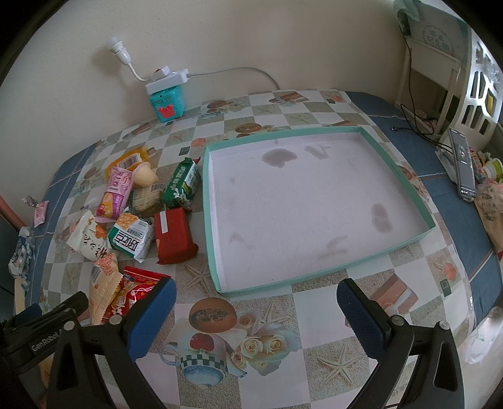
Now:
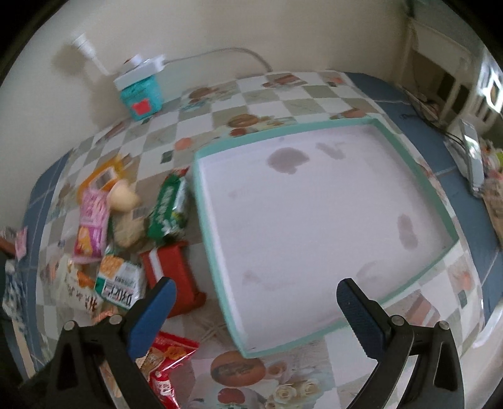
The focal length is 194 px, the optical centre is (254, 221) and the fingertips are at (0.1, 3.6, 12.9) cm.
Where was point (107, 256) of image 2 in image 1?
[125, 213]
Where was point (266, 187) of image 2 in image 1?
[259, 175]
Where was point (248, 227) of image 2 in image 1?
[240, 203]
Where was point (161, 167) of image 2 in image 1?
[178, 158]
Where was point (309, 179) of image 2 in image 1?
[295, 173]
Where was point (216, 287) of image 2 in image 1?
[207, 243]
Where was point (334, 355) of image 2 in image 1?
[301, 314]
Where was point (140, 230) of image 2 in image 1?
[156, 198]
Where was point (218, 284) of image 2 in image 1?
[209, 241]
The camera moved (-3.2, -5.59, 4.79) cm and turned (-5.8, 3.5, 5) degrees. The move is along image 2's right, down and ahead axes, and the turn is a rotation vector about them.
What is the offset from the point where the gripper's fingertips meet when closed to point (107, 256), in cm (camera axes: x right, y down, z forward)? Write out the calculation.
Same point in image 1: (125, 213)
Lens distortion: too large to triangulate
Depth ≈ 16.9 cm
Right of the camera ≈ -16.5 cm
Down from the camera ≈ 3.9 cm
Offset = (right, down, depth) - fingertips = (-16.5, 3.9, 16.9) - (0.1, 3.6, 12.9) = (-16.6, 0.3, 4.0) cm
Between the fingers? no
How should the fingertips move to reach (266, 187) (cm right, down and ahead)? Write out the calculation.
Same point in image 1: (259, 175)
Lens distortion: small
With the camera's turn undone = (259, 175) rotated by (5.8, -3.5, -5) degrees = (242, 154)
Disparity in y = 154 - 187 = -33 px
Pixels from centre = 154 - 221 = -67 px
Depth = (focal length * move down - pixels from centre * move ahead) / disparity = (194 * (-5.59) - (-67) * 4.79) / (-33) = (-1084.46 - (-320.93)) / (-33) = -763.53 / (-33) = 23.1 cm
Right of the camera ≈ 1.4 cm
Down from the camera ≈ -4.2 cm
Offset = (right, down, depth) - fingertips = (1.4, -4.2, 23.1) - (0.1, 3.6, 12.9) = (1.3, -7.8, 10.2) cm
Between the fingers? no
